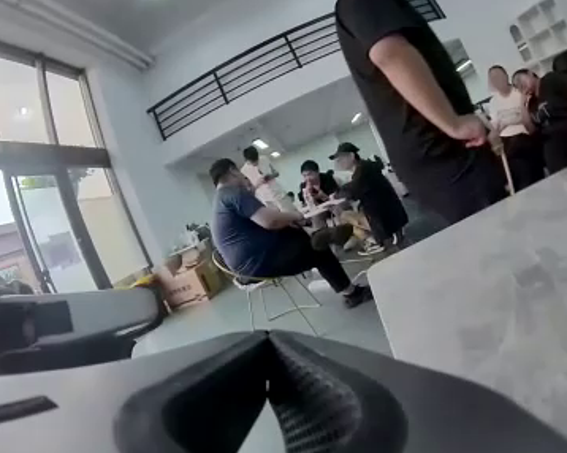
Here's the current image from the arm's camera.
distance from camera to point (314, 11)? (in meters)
Estimated at 3.578 m.
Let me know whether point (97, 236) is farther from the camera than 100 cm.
Yep
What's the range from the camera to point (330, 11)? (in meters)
Estimated at 3.548 m.
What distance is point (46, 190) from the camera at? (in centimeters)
Close to 221.3 cm.
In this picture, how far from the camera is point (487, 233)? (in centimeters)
Approximately 37.3 cm.
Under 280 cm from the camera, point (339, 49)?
Nope
